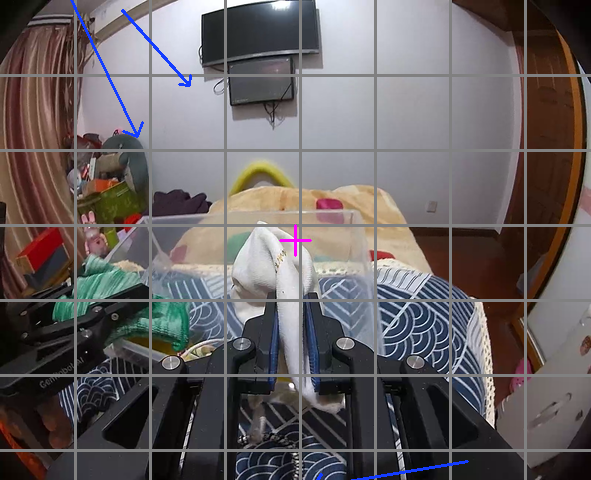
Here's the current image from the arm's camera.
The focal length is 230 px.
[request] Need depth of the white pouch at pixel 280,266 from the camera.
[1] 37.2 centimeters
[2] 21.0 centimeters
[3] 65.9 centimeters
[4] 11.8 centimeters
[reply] [4] 11.8 centimeters
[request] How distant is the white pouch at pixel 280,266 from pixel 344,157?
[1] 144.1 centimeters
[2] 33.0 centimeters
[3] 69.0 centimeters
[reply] [1] 144.1 centimeters
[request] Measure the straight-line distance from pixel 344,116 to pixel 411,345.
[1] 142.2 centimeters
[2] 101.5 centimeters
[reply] [1] 142.2 centimeters
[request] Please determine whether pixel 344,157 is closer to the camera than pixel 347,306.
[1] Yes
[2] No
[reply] [2] No
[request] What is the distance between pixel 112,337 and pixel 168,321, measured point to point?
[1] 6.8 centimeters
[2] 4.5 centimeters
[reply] [2] 4.5 centimeters
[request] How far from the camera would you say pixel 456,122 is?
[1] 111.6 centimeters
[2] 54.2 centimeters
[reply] [1] 111.6 centimeters
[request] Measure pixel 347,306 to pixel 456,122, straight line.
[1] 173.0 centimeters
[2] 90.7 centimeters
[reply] [1] 173.0 centimeters
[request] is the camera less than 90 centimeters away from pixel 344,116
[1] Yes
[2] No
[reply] [2] No
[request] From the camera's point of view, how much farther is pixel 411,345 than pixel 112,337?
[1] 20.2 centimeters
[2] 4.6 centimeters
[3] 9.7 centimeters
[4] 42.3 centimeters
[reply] [2] 4.6 centimeters
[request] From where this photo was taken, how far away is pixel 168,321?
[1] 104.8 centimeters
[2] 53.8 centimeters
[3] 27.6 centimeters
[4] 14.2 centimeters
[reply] [4] 14.2 centimeters
